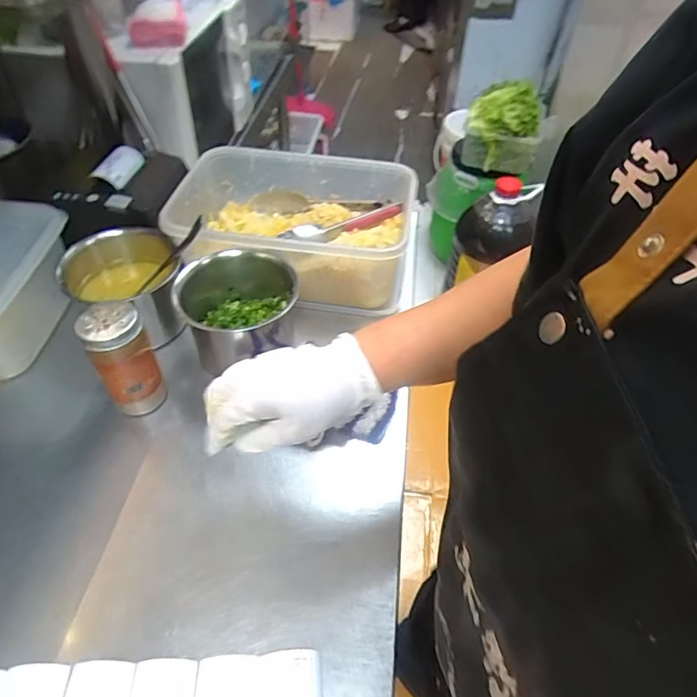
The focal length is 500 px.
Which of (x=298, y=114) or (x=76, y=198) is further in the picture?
(x=298, y=114)

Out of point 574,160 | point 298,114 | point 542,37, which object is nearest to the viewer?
point 574,160

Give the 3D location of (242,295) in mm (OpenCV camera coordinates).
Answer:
(-138, -70, 648)

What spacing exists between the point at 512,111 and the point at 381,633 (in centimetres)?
151.8

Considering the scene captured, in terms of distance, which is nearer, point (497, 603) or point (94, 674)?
point (497, 603)

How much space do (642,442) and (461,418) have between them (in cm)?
9.6

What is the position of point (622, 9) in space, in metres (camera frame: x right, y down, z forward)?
(0.796, -0.984, 1.441)

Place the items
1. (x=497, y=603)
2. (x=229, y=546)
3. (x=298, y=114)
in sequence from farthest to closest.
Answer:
(x=298, y=114) > (x=229, y=546) > (x=497, y=603)

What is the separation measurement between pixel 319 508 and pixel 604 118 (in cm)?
39.3

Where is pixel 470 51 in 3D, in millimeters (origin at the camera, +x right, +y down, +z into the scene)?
(468, -1139, 1901)

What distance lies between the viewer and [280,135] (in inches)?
87.35

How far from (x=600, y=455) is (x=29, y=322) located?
64.1 cm

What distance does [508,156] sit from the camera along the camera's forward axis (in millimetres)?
1566

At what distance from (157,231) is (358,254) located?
261 mm

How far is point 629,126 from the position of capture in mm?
208

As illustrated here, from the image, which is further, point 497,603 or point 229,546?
point 229,546

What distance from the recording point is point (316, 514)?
478 millimetres

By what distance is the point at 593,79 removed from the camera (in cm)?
154.4

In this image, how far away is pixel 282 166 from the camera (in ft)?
2.49

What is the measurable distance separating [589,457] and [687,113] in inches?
5.23

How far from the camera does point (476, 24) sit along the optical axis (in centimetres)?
179.2

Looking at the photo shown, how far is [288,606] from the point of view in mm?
424

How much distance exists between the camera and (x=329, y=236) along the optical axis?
65.0cm
